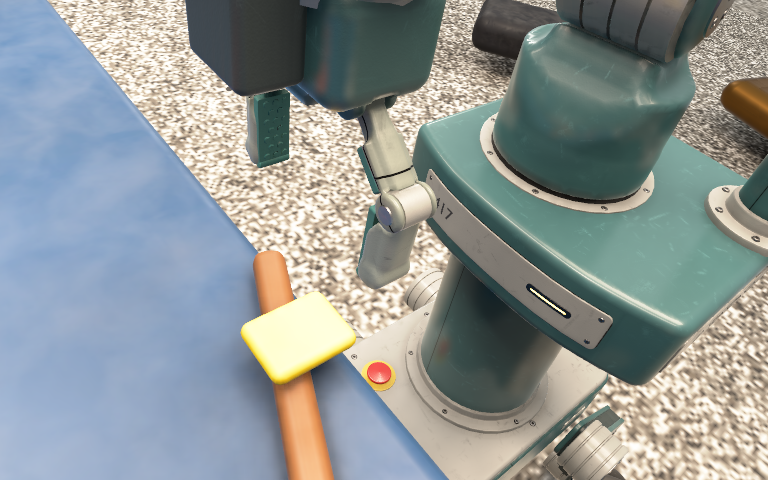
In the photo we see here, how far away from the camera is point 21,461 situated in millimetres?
244

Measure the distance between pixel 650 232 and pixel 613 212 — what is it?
0.033 metres

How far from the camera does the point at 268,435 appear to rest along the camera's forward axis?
0.269m

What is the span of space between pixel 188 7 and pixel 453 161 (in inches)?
13.89

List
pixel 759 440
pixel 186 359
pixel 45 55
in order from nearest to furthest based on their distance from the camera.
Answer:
pixel 186 359, pixel 45 55, pixel 759 440

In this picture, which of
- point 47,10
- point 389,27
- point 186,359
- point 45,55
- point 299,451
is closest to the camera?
point 389,27

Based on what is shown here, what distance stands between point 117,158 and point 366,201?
1339 millimetres

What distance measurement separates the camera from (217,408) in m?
0.275

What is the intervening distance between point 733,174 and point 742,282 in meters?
0.159

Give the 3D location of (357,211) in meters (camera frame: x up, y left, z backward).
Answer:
(0.088, 0.082, -1.690)

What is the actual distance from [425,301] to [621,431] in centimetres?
66.3

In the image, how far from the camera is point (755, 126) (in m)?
2.169

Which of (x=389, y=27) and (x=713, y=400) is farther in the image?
(x=713, y=400)

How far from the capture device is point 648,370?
416 mm

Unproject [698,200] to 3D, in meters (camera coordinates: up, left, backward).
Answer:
(0.036, -0.285, -0.497)

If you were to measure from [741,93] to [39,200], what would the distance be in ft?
8.338

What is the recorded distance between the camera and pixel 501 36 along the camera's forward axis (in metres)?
2.317

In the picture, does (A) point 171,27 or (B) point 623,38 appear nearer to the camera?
(B) point 623,38

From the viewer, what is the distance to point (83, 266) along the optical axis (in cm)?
32.6

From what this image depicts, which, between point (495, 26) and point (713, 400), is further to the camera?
point (495, 26)

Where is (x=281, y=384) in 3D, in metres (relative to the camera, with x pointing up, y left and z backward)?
(-0.070, 0.050, -0.265)

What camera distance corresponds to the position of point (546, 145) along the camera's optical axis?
0.447 metres

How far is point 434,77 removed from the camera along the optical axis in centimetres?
240.0
